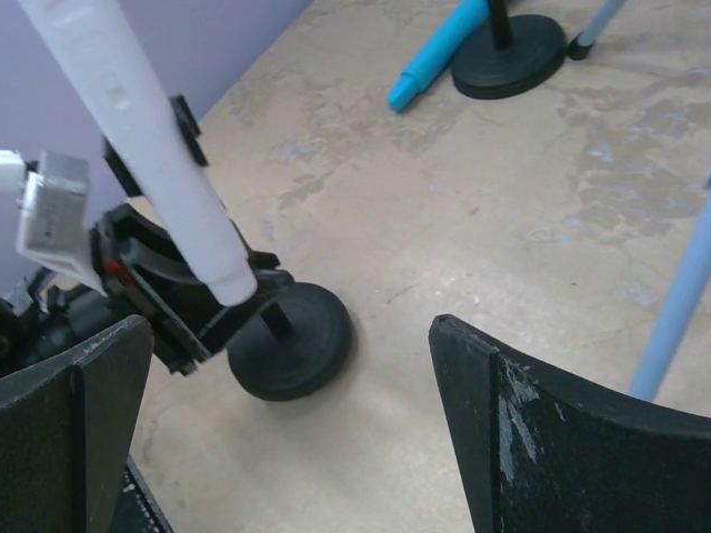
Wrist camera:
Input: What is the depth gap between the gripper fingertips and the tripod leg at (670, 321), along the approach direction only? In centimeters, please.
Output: 4.9 centimeters
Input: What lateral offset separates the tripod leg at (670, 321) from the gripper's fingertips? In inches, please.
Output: Right 7.5 inches
